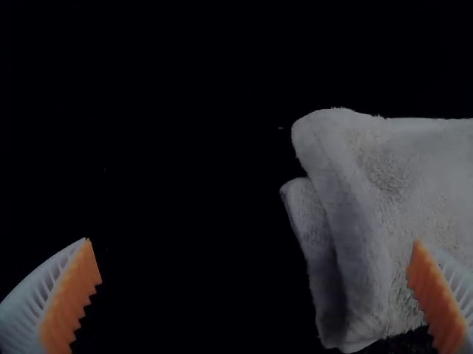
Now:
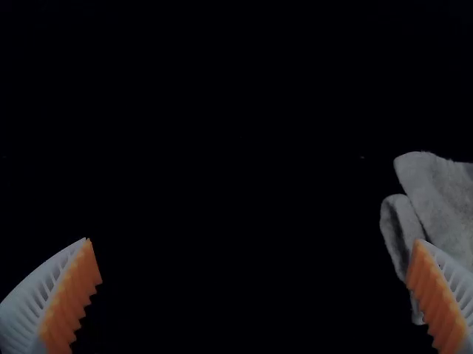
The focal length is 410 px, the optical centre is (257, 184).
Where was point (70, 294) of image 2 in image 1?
on the gripper
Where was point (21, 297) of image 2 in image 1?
on the gripper
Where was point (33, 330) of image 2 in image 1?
on the gripper
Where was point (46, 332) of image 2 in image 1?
on the gripper
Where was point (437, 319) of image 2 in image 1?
on the gripper
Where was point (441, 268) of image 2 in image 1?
on the gripper
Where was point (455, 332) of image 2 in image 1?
on the gripper
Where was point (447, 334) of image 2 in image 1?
on the gripper
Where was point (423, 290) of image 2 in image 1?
on the gripper
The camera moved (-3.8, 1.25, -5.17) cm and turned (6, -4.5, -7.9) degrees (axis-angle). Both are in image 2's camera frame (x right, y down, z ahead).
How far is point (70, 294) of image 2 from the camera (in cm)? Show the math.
Match in image 1: it moves with the camera, so can't triangulate
Depth by eye ≈ 9.5 cm
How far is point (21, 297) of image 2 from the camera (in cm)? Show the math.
Match in image 1: it moves with the camera, so can't triangulate
Depth by eye ≈ 8.4 cm
